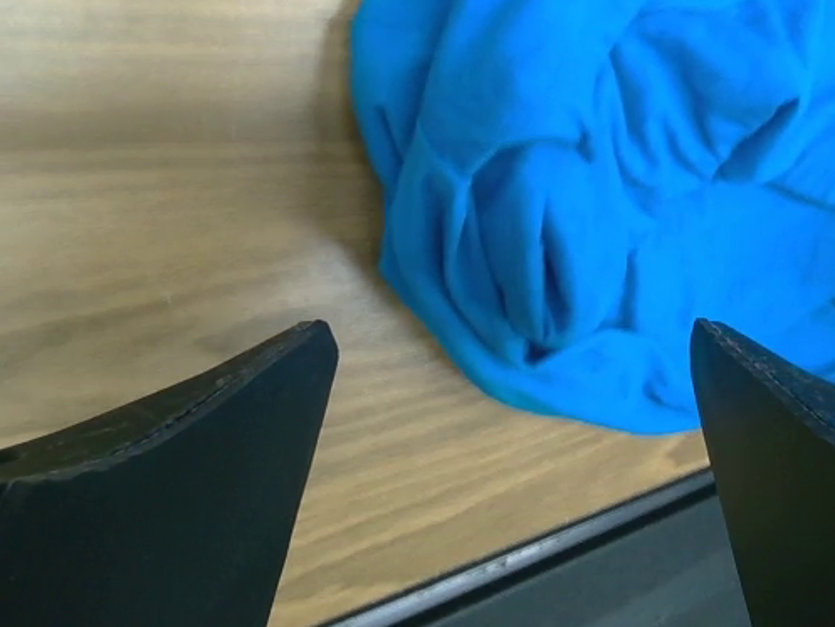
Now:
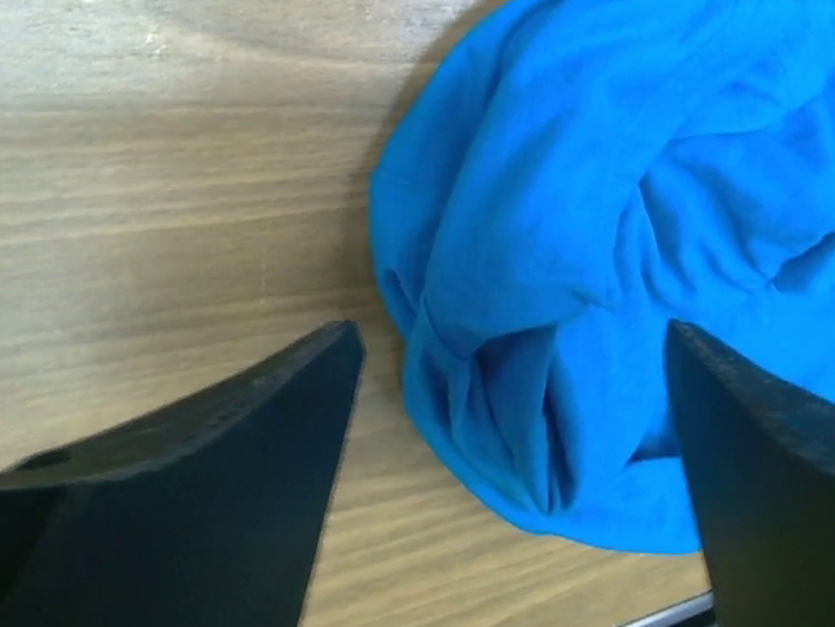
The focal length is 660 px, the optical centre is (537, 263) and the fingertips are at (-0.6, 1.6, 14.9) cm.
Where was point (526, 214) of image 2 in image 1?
[524, 42]
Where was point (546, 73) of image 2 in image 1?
out of view
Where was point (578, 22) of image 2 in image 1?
out of view
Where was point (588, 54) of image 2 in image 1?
out of view
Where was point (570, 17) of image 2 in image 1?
out of view
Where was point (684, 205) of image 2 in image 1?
[650, 80]
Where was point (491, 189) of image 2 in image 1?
[489, 17]
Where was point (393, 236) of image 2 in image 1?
[382, 72]
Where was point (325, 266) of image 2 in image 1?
[299, 115]
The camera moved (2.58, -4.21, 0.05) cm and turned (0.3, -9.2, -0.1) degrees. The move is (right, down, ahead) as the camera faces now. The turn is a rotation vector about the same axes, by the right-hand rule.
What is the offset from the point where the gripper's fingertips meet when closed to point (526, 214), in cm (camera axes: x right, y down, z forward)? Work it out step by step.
Same point in image 1: (524, 42)
Lens distortion: small
With the camera's turn undone = (524, 42) rotated by (-0.3, 9.2, 0.1) degrees = (631, 44)
Parallax in y = 44 - 214 = -170 px
Pixels from centre = 44 - 263 = -219 px
Depth = (focal length · move down - pixels from centre · move ahead) / parallax = (660 · (-4.21) - (-219) · 0.05) / (-170) = (-2778.6 - (-10.95)) / (-170) = -2767.65 / (-170) = 16.3 cm
Right of the camera = (x - centre x) · depth / focal length = (526 - 537) · 16.3 / 660 = -0.3 cm
Down from the camera = (y - centre y) · depth / focal length = (214 - 263) · 16.3 / 660 = -1.2 cm
Offset = (right, down, depth) - fingertips = (-0.3, -1.2, 16.3) - (-0.6, 1.6, 14.9) = (0.3, -2.8, 1.4) cm
Would the fingertips close on that exact spot? no
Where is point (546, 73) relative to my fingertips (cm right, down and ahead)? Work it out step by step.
Same point in image 1: out of view, so can't triangulate
Depth ≈ 16.8 cm
Right of the camera = (x - centre x) · depth / focal length = (546 - 537) · 16.8 / 660 = 0.2 cm
Down from the camera = (y - centre y) · depth / focal length = (73 - 263) · 16.8 / 660 = -4.8 cm
Offset = (right, down, depth) - fingertips = (0.2, -4.8, 16.8) - (-0.6, 1.6, 14.9) = (0.8, -6.4, 1.9) cm
Would the fingertips close on that exact spot? no
